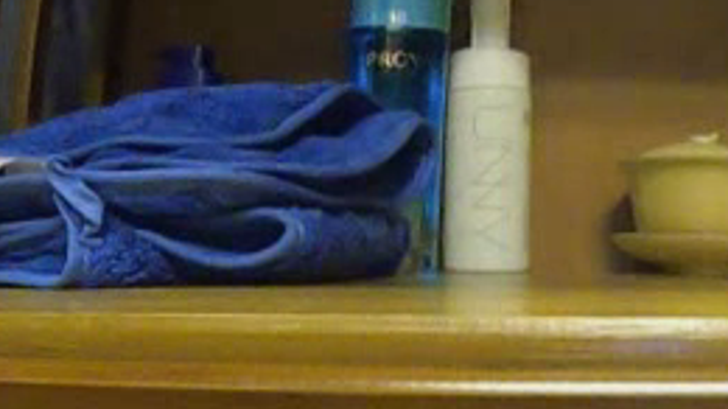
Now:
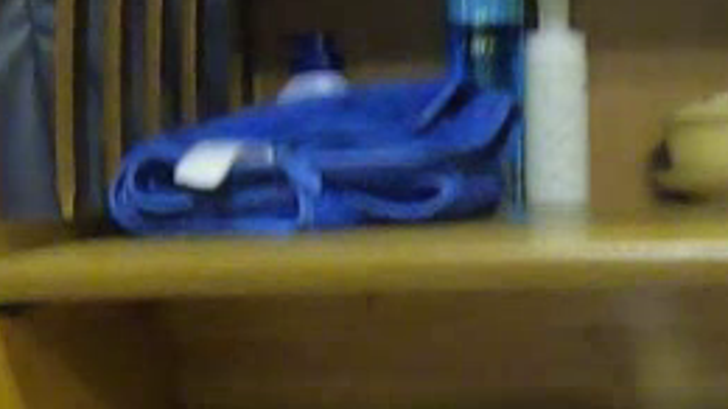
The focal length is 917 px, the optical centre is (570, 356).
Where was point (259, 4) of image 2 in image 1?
[133, 21]
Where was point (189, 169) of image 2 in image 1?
out of view
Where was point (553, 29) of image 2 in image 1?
[488, 45]
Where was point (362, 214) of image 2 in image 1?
[169, 260]
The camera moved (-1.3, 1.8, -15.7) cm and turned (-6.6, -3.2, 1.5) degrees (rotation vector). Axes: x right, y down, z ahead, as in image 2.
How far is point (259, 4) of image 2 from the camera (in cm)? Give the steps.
Match in image 1: (133, 21)
Lens distortion: too large to triangulate
Depth by eye ≈ 63.5 cm
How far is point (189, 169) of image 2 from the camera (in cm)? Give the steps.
Match in image 1: out of view, so can't triangulate
Depth by eye ≈ 41.0 cm
